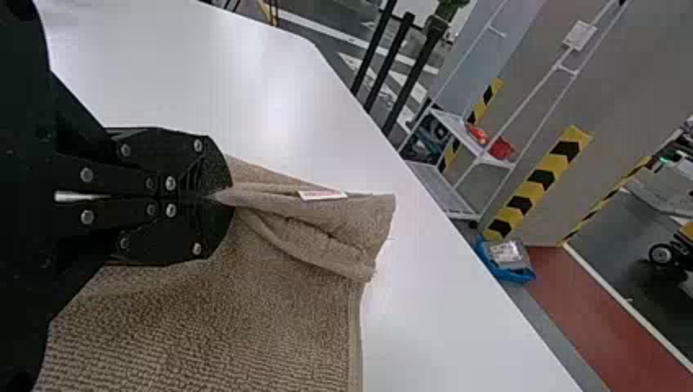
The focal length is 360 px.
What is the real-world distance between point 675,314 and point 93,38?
11.538 ft

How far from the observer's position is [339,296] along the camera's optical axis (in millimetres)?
259

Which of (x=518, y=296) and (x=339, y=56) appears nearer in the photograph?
(x=518, y=296)

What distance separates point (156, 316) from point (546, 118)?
207.7cm

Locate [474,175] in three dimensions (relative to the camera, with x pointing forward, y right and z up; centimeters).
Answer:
(229.2, 79.5, 12.2)

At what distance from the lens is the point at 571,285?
2241mm

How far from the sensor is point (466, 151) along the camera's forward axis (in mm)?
2399

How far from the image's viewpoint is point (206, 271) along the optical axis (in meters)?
0.232

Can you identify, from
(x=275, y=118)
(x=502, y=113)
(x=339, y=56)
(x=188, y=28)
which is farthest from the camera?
(x=339, y=56)

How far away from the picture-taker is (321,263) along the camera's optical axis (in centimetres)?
26.0

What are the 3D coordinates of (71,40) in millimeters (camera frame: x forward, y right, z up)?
(411, -327, 180)

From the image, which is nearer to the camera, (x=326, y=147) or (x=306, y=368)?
(x=306, y=368)

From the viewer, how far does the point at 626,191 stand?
517.3 cm

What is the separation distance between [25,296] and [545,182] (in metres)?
2.189

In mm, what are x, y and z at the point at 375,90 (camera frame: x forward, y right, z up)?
(2539, 167, 743)

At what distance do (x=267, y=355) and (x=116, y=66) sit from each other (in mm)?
385

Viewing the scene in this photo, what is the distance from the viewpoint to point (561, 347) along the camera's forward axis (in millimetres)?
1705

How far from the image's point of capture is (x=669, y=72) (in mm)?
1684

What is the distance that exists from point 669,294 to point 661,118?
5.405ft

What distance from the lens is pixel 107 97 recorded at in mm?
350

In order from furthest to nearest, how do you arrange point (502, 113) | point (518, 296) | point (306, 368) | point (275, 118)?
point (502, 113) > point (518, 296) > point (275, 118) > point (306, 368)

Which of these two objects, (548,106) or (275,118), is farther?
(548,106)

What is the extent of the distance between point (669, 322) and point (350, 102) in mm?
2935
